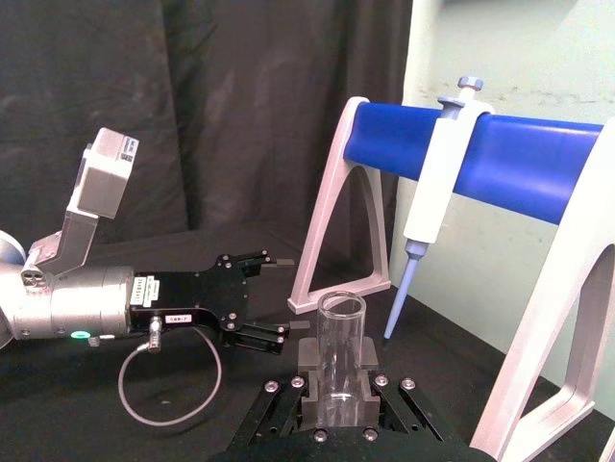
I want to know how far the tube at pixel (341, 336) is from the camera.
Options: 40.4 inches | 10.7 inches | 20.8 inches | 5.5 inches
5.5 inches
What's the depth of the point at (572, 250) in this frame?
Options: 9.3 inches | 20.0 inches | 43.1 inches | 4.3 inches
9.3 inches
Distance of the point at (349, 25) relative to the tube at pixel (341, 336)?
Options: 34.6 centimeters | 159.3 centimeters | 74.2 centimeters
74.2 centimeters
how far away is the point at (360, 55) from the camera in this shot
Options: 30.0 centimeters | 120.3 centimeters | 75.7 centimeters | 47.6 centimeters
75.7 centimeters
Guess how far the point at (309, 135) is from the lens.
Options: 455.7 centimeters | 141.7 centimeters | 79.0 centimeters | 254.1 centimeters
79.0 centimeters
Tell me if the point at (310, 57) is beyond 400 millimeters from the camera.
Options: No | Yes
Yes
